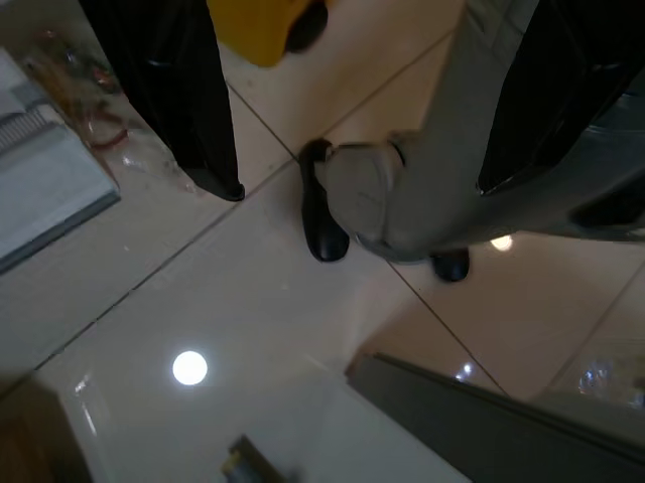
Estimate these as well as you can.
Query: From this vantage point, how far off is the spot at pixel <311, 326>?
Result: 615 mm
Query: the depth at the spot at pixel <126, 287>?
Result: 563 mm
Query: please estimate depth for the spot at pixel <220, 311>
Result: 592 mm
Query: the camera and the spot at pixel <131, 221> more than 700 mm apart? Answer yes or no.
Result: no
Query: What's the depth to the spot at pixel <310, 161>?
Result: 603 mm
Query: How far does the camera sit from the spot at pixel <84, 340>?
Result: 545 mm
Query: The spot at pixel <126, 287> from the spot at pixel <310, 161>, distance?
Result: 321 mm
